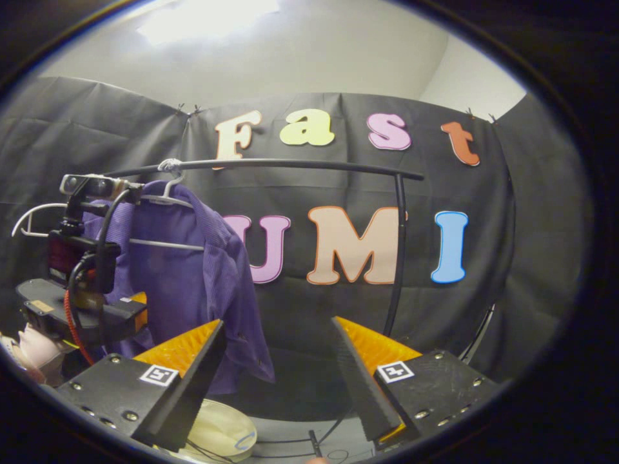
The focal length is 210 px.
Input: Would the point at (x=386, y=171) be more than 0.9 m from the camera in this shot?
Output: no
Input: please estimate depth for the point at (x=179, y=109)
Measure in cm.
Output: The camera is 95.1 cm from the point at (x=179, y=109).
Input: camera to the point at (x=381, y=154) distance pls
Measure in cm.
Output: Its depth is about 76.1 cm.
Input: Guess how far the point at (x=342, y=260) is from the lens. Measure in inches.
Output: I'd say 28.1 in.
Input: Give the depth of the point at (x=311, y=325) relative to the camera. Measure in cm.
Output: Its depth is about 72.2 cm.
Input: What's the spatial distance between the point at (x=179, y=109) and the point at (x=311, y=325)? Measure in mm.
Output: The distance is about 1629 mm.
